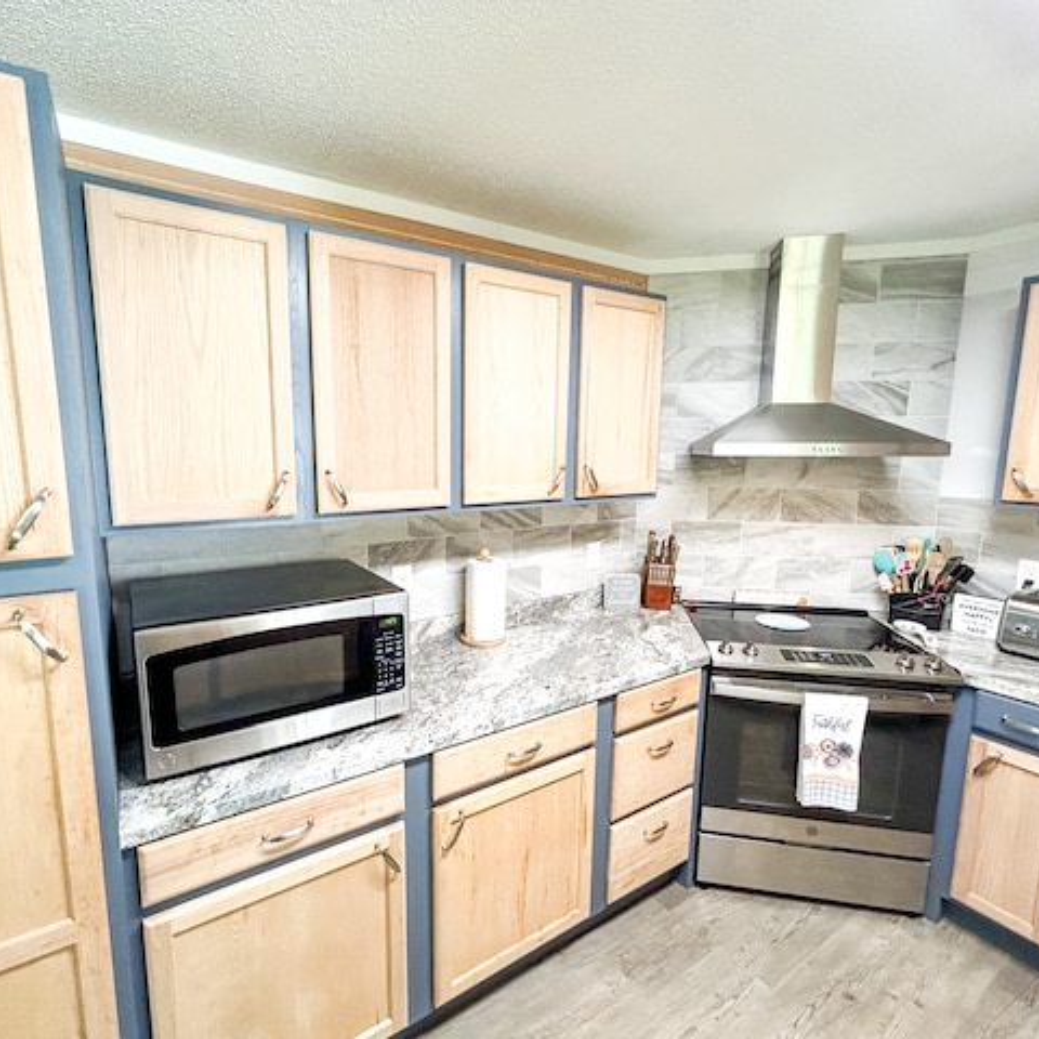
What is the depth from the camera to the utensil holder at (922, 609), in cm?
220.7
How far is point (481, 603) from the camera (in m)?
1.960
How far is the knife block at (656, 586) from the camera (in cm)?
241.2
